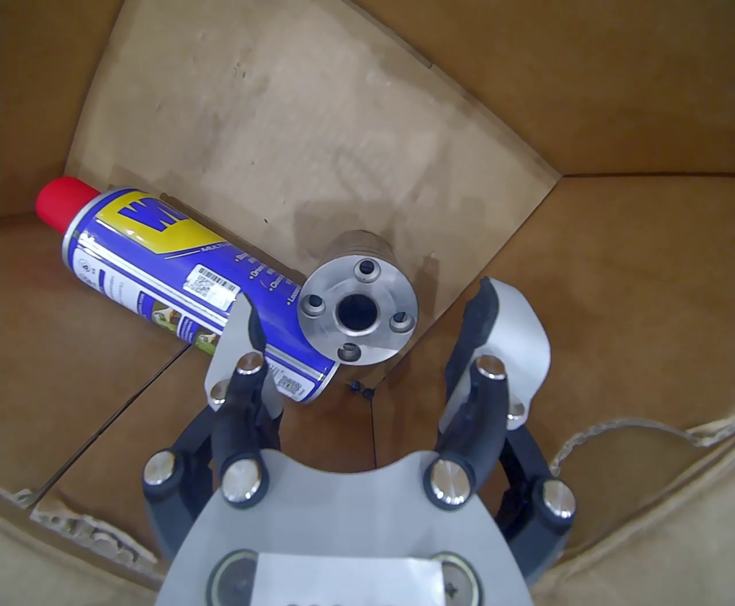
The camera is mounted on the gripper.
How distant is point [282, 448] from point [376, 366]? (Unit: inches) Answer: The actual distance between point [376, 366] and point [282, 448] is close to 3.9in.
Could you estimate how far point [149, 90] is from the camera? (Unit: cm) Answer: Point [149, 90] is at a depth of 16.3cm.
